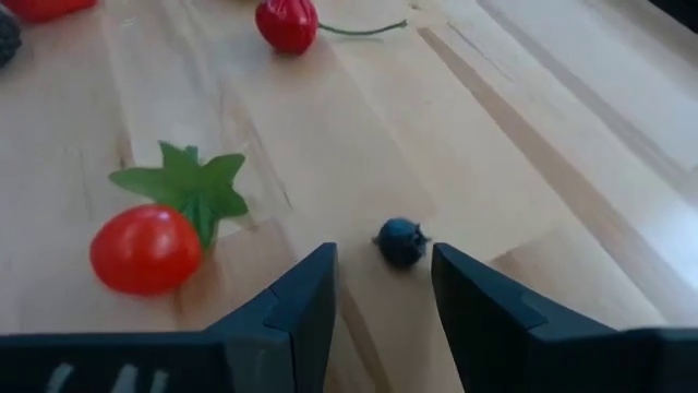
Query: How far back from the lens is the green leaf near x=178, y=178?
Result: 11.4 centimeters
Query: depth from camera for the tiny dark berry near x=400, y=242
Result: 11.0 centimeters
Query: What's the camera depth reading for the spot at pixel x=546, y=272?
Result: 11.4 centimeters
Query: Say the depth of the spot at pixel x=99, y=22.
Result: 15.7 centimeters
